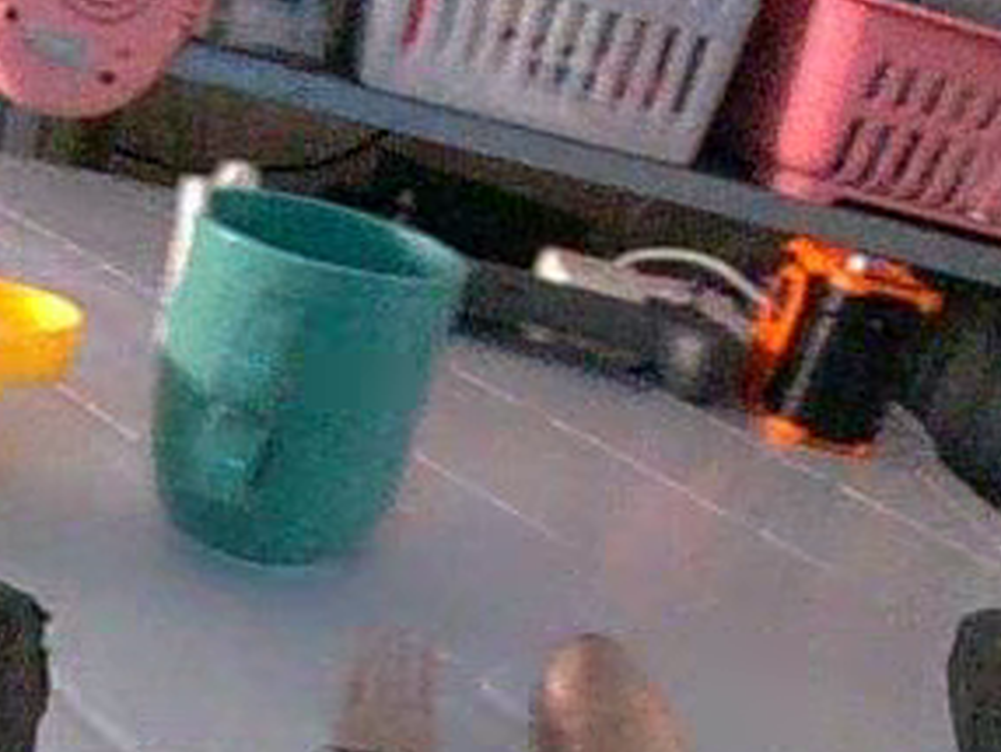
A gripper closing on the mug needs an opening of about 0.070 metres.
